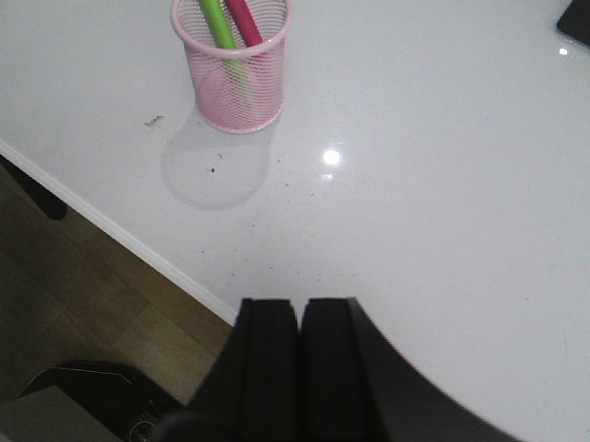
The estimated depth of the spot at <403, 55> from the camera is 45.8 cm.
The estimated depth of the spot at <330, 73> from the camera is 44.4 cm.
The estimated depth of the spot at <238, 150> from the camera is 39.9 cm.
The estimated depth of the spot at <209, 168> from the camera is 38.9 cm.
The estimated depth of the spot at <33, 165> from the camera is 38.4 cm.
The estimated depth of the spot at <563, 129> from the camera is 42.5 cm.
